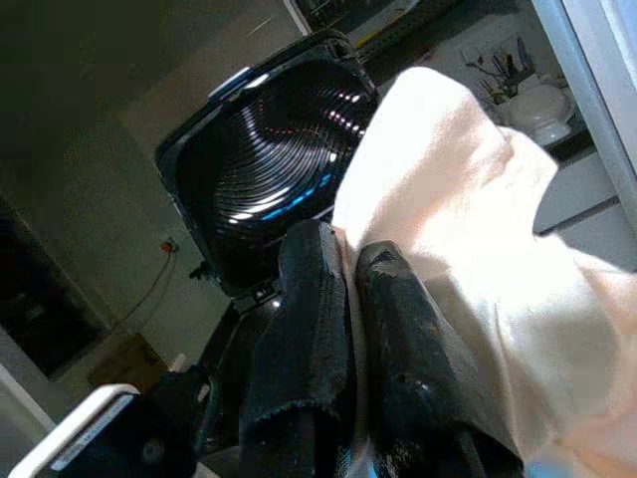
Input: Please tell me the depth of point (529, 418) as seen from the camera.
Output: 8.5 centimeters
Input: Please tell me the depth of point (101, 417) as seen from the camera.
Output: 14.5 centimeters
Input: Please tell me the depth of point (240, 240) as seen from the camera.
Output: 87.2 centimeters
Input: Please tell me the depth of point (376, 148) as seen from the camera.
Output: 10.4 centimeters
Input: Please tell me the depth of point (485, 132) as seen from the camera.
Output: 10.6 centimeters
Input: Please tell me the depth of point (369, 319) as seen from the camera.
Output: 7.2 centimeters
